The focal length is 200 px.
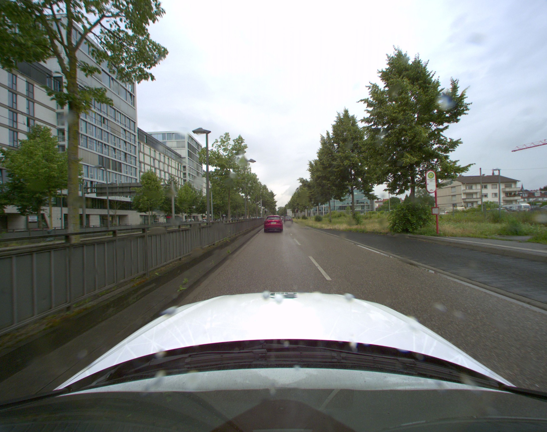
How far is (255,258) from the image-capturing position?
746 centimetres

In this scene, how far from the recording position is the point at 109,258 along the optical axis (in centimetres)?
305

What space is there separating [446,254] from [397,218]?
586cm

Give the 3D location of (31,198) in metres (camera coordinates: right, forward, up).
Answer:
(-26.74, 22.29, 1.72)

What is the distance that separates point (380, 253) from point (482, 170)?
154ft

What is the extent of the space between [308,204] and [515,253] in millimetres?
46910

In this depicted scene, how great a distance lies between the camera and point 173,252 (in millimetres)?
4952

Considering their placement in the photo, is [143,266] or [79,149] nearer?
[79,149]

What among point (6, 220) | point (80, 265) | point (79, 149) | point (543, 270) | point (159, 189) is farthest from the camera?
point (6, 220)

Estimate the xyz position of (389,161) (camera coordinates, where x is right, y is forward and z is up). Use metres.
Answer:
(6.91, 12.63, 3.24)

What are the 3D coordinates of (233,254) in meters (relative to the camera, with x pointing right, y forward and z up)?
(-1.81, 8.34, -1.58)

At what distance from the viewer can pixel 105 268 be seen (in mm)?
2995

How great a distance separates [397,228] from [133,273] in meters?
13.5

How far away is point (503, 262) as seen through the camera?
577 cm

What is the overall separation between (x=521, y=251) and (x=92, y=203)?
61.8 m

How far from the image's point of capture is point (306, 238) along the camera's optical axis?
45.7 feet

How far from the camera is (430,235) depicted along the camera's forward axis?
10910 millimetres

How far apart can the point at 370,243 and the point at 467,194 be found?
77.7 m

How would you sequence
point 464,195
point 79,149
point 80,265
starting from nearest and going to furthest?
point 80,265 < point 79,149 < point 464,195

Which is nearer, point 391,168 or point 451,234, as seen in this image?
point 451,234

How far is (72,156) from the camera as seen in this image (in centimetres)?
313

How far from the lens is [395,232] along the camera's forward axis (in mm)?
12750

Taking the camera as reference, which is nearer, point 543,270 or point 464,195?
point 543,270
